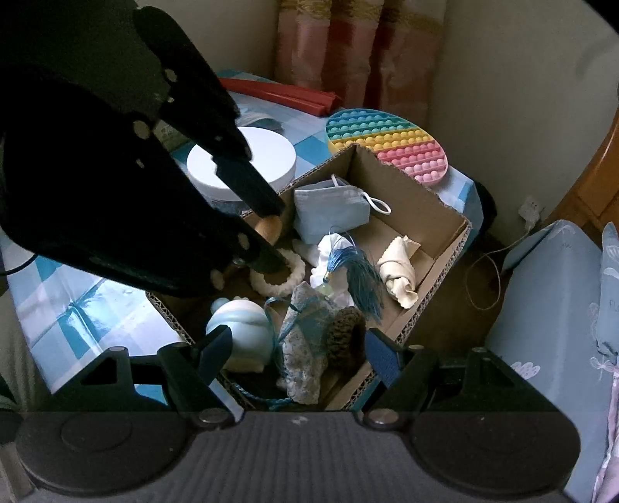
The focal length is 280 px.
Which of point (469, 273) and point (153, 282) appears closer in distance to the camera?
point (153, 282)

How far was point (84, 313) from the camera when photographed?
0.208 metres

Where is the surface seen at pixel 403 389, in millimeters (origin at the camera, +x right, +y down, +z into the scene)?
(28, 33, 69)

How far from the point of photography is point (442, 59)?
73.8 centimetres

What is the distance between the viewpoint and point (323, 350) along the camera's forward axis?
18.5 cm

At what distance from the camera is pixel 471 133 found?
2.809 ft

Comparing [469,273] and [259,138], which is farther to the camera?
[469,273]

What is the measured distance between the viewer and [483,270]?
0.968 metres

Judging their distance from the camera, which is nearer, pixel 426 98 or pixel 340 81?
pixel 340 81

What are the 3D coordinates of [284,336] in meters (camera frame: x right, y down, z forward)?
(-0.009, 0.044, 0.179)

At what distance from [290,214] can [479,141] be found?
1.004 metres

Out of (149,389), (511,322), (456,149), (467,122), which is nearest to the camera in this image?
(149,389)

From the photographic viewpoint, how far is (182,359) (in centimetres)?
8.5

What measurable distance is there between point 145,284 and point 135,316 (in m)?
0.179

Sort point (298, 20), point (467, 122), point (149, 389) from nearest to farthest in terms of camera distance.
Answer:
point (149, 389)
point (298, 20)
point (467, 122)

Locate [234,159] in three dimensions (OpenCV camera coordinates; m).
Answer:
(-0.033, -0.053, 0.136)

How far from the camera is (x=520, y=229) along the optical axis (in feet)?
3.037

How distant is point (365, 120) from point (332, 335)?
372mm

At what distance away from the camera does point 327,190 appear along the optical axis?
0.235 m

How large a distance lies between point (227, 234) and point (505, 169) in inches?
45.00

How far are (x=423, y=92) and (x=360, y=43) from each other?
47.5 centimetres

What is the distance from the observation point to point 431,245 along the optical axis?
10.53 inches
